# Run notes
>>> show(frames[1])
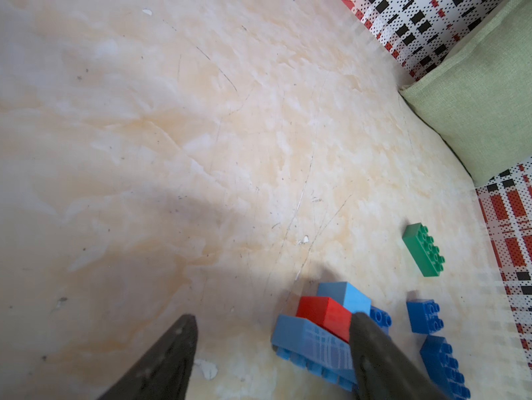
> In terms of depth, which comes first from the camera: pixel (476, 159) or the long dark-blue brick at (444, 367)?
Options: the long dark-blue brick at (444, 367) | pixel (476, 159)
the long dark-blue brick at (444, 367)
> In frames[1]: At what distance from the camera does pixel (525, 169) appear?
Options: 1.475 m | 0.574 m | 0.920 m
0.574 m
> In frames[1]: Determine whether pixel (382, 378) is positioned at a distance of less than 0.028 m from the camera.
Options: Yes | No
No
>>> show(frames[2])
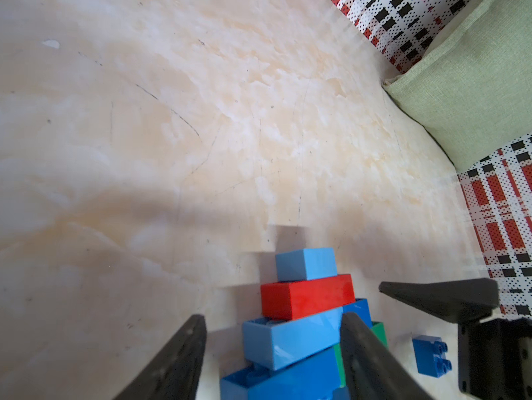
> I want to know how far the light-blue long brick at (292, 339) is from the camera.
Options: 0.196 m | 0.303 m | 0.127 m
0.127 m
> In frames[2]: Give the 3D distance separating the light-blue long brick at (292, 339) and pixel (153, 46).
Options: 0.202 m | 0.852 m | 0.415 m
0.202 m
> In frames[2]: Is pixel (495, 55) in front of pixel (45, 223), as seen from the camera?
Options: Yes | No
No
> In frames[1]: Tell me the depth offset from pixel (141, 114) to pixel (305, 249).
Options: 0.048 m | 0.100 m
0.048 m
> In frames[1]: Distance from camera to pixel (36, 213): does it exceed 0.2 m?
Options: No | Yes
No
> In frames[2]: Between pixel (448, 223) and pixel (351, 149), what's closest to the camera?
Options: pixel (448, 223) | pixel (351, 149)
pixel (351, 149)
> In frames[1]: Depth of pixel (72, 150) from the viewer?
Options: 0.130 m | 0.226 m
0.130 m
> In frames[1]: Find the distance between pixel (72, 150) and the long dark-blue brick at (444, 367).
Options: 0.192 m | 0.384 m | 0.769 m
0.384 m
